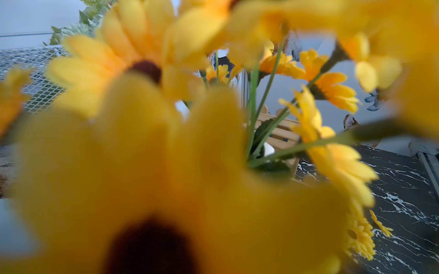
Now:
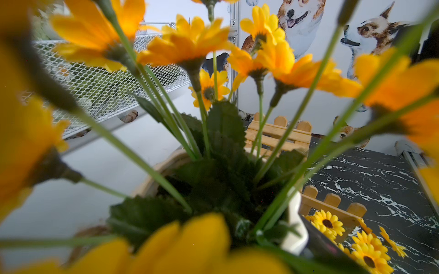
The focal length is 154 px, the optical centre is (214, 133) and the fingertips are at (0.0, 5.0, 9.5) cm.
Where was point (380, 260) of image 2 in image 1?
[362, 233]
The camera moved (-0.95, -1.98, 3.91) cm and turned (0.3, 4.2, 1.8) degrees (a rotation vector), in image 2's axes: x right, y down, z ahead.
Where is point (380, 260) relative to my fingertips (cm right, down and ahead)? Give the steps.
Same point in image 1: (362, 233)
Lens distortion: small
Without the rotation = (362, 233) rotated by (-0.3, -4.2, -1.8) degrees = (345, 223)
Parallax in y = 223 - 260 = -37 px
Pixels from centre = 223 - 133 = 90 px
Depth = (focal length * move down - pixels from centre * move ahead) / parallax = (154 * (-1.98) - 90 * 3.91) / (-37) = (-304.92 - 351.9) / (-37) = -656.82 / (-37) = 17.8 cm
Right of the camera: about 19.3 cm
Down from the camera: about 13.7 cm
From the fingertips = (right, down, depth) - fingertips = (19.3, 13.7, 17.8) - (0.0, 5.0, 9.5) = (19.3, 8.7, 8.3) cm
Would the fingertips close on that exact spot? no
